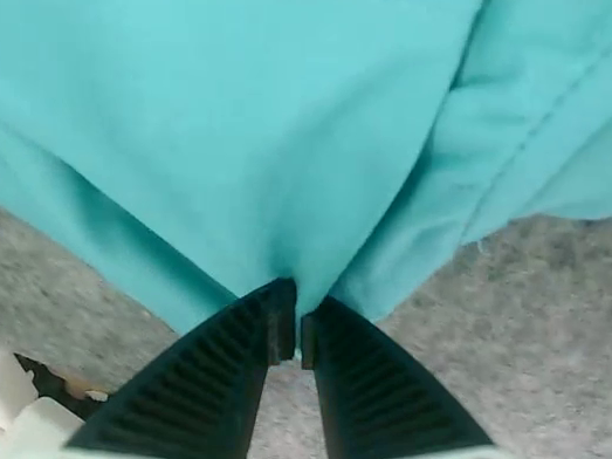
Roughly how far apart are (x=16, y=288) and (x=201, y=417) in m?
0.111

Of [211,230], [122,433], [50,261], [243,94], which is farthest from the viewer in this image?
[50,261]

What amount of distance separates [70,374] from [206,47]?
13.4 cm

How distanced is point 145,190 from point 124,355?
75mm

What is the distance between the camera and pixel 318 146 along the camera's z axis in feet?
0.363

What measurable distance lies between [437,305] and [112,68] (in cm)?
9.5

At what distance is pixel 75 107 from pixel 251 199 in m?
0.044

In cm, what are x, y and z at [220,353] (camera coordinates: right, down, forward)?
(-1.6, 2.4, 10.4)

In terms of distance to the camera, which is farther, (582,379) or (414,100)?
(582,379)

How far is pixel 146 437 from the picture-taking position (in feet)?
0.275

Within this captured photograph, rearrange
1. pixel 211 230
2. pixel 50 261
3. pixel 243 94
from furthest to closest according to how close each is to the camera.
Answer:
pixel 50 261
pixel 211 230
pixel 243 94

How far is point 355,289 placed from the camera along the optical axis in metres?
0.125

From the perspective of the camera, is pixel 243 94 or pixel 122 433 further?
pixel 243 94

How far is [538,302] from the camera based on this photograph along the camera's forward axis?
0.421ft

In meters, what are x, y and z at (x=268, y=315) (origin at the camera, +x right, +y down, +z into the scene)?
(-0.008, 0.019, 0.118)

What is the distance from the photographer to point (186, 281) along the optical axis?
0.140m

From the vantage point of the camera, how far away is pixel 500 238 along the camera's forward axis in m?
0.121

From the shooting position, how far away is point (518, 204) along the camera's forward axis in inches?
4.04

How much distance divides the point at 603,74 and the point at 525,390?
93 mm

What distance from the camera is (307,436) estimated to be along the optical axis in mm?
185

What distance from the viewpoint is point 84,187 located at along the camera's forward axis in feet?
0.436

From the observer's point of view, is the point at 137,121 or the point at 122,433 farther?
the point at 137,121

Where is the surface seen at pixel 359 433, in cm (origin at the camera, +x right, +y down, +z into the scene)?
(0.9, 3.3, 8.6)
